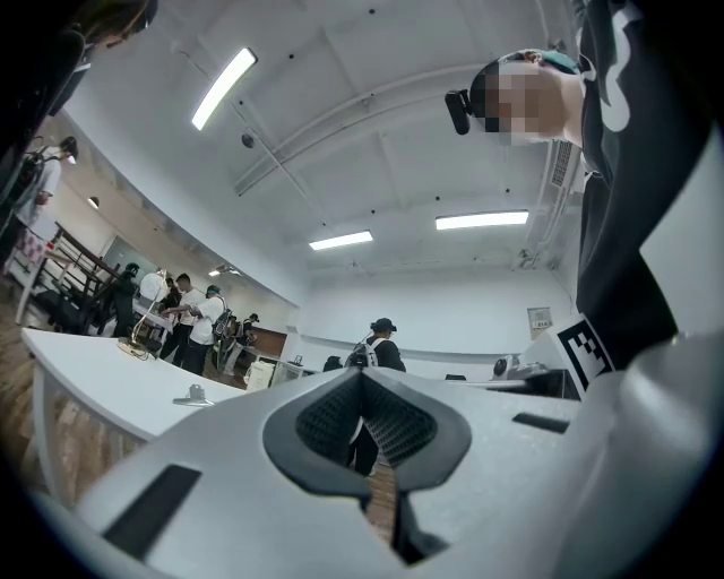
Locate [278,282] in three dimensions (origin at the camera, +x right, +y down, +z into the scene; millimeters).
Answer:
(-1884, -130, 3699)

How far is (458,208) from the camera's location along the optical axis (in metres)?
2.323

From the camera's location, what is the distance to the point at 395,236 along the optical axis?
3.127 metres

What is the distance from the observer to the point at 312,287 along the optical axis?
4.588m

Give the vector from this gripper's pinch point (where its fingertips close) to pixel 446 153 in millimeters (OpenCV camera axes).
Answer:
(1086, -1785, 1610)

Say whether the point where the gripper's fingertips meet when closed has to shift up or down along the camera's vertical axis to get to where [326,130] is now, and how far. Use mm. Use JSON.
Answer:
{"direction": "up", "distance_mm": 2074}

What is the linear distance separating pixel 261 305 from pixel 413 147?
587.1 cm

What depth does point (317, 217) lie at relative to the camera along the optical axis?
10.298 feet

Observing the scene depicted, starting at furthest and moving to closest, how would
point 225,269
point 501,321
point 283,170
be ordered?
point 225,269, point 501,321, point 283,170

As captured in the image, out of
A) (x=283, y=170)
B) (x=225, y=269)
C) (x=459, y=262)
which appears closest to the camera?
(x=283, y=170)

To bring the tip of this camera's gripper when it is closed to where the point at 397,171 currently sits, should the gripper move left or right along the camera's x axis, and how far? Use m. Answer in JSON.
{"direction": "right", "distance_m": 0.498}

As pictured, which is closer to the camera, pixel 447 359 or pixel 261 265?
pixel 447 359

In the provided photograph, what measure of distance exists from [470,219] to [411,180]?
1.009 metres

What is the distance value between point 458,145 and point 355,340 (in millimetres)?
3641

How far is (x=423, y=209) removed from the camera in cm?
251.5

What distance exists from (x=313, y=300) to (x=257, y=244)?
75.94 inches

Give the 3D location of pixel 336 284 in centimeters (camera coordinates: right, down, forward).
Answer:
(-61.8, -8.7, 428.6)

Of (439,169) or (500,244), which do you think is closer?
(439,169)

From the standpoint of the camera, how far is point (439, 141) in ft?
5.329

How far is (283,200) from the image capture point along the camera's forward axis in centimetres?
290.4

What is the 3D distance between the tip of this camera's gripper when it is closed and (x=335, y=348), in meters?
3.761

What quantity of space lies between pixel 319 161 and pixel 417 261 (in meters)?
2.497

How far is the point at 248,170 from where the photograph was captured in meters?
2.366

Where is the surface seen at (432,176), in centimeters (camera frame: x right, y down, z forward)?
(100.7, -156.1, 205.0)

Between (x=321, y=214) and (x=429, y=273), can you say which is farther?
(x=429, y=273)

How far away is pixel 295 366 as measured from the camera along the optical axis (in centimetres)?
316.1

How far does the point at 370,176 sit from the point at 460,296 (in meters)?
2.595
